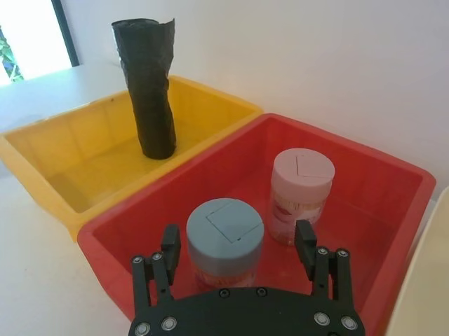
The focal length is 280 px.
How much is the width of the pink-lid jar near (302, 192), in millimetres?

It measures about 45 millimetres.

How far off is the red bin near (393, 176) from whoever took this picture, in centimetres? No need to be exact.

The depth is 25 centimetres.

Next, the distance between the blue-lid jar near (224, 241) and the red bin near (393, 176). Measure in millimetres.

I get 182 millimetres.

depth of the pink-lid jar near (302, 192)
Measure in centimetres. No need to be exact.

Depth: 21 centimetres.

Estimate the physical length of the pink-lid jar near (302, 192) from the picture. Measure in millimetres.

close to 89 millimetres

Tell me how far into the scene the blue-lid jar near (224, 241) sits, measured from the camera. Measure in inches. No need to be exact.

7 inches or so.

